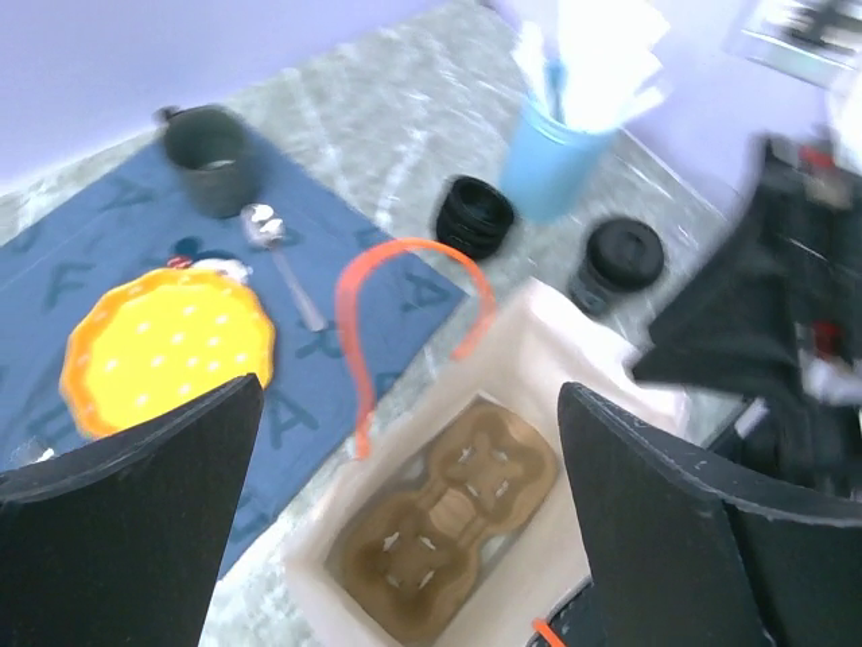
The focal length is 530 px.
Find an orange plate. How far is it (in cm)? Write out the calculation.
Position in the image: (169, 344)
Edge pixels: (61, 374), (264, 312)
Apparent span = √((264 - 61)² + (374 - 312)²) = 212 px
Physical span ≈ 19.7 cm
Distance = focal length × physical span / apparent span = 530 × 19.7 / 212 = 49.2 cm
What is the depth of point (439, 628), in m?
0.43
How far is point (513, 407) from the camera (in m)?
0.49
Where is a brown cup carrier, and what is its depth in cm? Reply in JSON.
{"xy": [451, 518], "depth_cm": 47.1}
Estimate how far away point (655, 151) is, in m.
0.73
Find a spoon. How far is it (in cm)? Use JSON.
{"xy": [272, 244], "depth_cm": 60.1}
